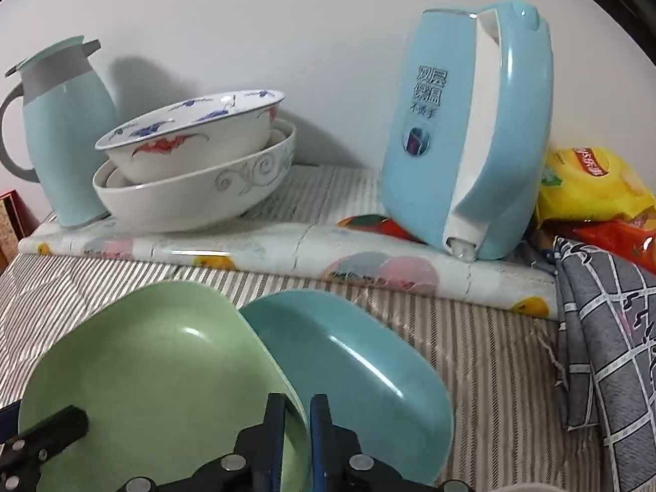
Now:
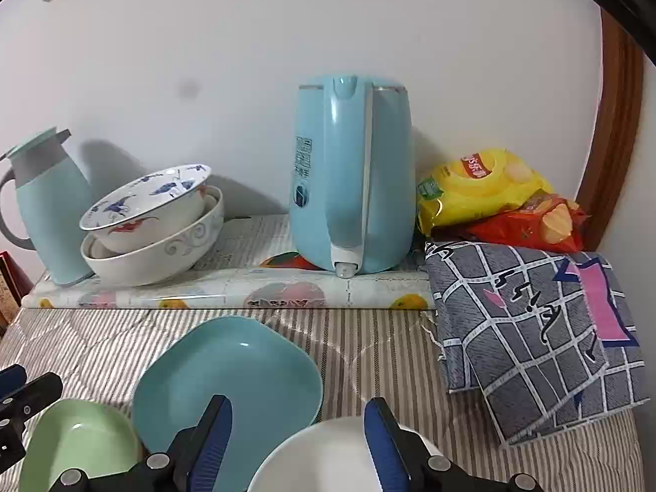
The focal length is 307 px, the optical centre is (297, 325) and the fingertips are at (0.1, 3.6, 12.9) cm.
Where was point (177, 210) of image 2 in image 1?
[238, 132]
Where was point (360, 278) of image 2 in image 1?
[482, 265]
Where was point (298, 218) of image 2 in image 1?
[403, 171]
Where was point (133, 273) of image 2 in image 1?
[161, 213]
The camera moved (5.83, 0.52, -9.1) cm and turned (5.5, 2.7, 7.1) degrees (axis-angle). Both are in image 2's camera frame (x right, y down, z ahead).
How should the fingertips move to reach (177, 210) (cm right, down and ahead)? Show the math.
Same point in image 1: (238, 132)
Lens distortion: too large to triangulate
Depth ≈ 29.2 cm
Right of the camera ≈ -12.7 cm
Down from the camera ≈ -12.2 cm
From the fingertips = (right, down, depth) - fingertips = (-12.7, -12.2, 29.2) - (0.1, 3.6, 12.9) = (-12.8, -15.8, 16.3) cm
Between the fingers? no
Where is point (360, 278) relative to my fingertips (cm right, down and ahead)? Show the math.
Same point in image 1: (482, 265)
Lens distortion: too large to triangulate
Depth ≈ 29.0 cm
Right of the camera ≈ 6.1 cm
Down from the camera ≈ -4.5 cm
From the fingertips = (right, down, depth) - fingertips = (6.1, -4.5, 29.0) - (0.1, 3.6, 12.9) = (6.0, -8.1, 16.1) cm
Between the fingers? no
